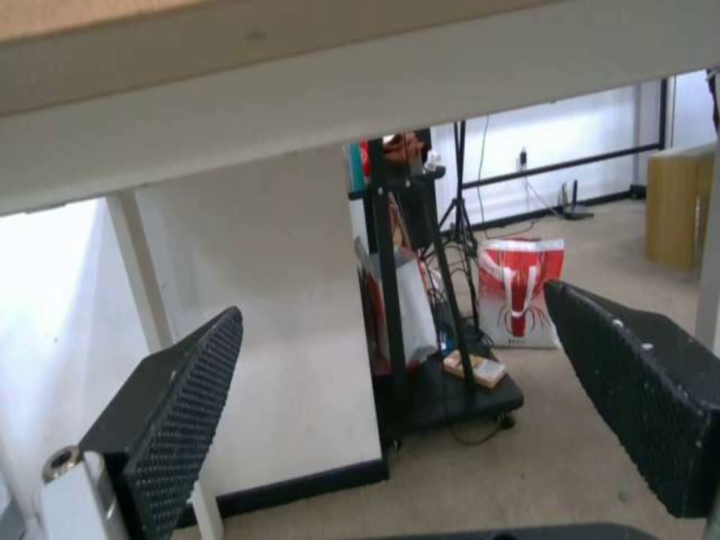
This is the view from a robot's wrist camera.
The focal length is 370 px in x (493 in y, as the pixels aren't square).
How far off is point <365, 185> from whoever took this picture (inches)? 38.8 in
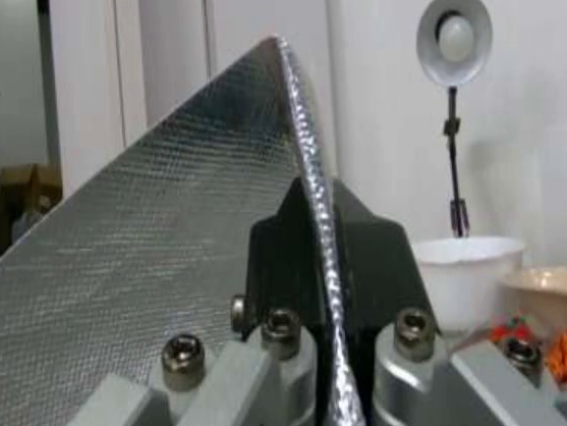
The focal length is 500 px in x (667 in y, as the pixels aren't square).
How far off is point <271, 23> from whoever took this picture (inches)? 57.8 in
